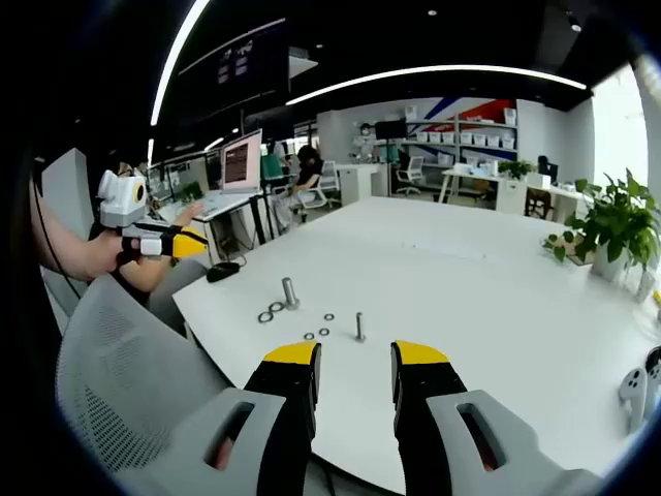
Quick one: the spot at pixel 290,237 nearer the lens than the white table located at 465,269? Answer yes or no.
No.
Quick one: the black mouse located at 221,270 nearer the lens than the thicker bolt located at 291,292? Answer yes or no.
No.
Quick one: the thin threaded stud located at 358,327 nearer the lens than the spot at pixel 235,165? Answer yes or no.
Yes.
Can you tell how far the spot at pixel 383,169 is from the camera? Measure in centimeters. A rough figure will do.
392 centimeters.
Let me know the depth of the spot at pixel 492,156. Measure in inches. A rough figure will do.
151 inches.
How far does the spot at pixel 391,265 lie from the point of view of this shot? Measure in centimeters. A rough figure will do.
56 centimeters.
